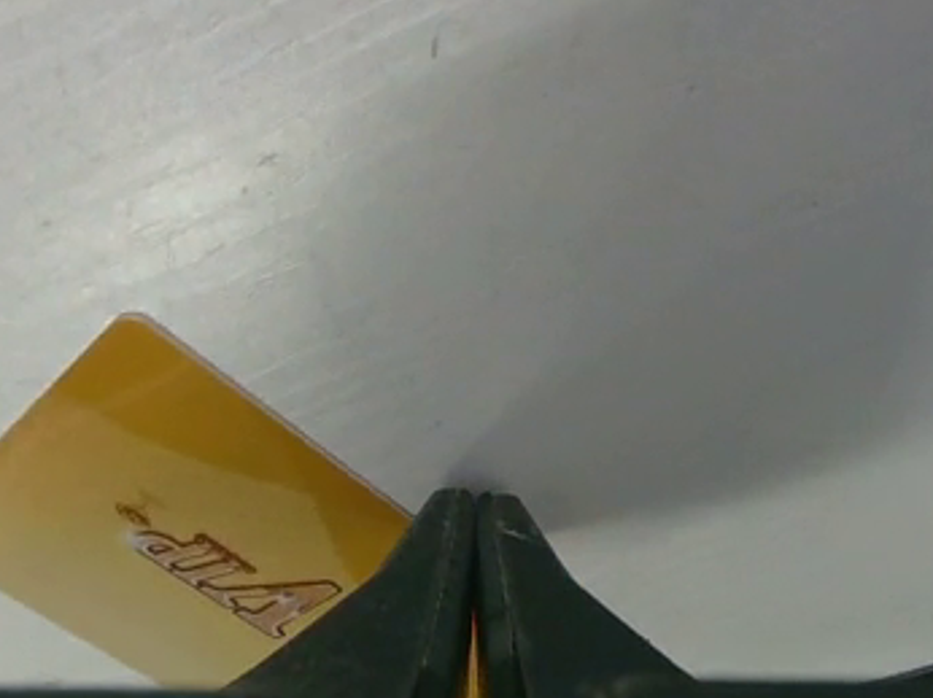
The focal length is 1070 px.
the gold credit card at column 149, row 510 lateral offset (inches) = 2 left
